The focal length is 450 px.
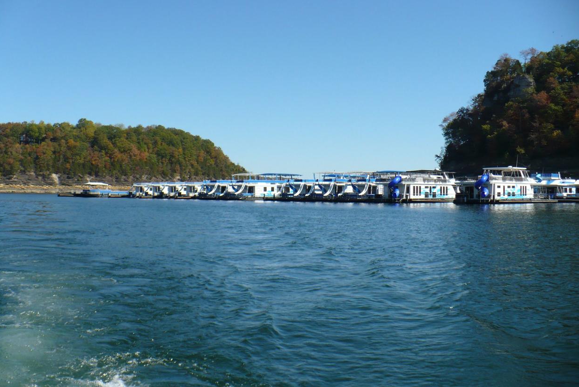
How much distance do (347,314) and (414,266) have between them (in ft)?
27.2

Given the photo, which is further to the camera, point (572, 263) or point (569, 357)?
point (572, 263)

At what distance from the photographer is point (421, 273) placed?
18.7m

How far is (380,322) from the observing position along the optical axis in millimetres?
12299

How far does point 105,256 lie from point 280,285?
34.2ft

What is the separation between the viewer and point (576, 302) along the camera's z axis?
14.2 m

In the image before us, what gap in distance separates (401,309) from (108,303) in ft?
29.1

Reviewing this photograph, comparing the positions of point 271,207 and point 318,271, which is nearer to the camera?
point 318,271

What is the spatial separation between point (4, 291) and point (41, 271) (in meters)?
3.40

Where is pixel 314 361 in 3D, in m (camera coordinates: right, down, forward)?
(0.53, 3.61, 9.68)

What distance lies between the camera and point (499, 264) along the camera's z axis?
20869 millimetres

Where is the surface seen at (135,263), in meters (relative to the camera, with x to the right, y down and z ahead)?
(-7.00, 3.15, 20.41)

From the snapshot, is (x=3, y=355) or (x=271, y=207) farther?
(x=271, y=207)

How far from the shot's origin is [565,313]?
43.2 feet

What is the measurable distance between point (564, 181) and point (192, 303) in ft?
271

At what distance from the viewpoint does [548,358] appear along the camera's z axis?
10029 millimetres

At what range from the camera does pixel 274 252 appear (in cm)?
2456

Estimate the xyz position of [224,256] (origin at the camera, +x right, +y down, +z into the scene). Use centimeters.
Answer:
(-325, 320, 2270)

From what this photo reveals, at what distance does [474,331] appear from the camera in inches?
460

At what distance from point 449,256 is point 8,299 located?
62.7 feet

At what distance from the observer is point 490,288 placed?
53.0ft

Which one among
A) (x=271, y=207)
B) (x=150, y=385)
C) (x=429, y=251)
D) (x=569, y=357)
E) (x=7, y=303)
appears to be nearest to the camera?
(x=150, y=385)

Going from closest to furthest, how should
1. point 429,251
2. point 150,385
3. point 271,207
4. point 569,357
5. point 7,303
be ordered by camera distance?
point 150,385
point 569,357
point 7,303
point 429,251
point 271,207
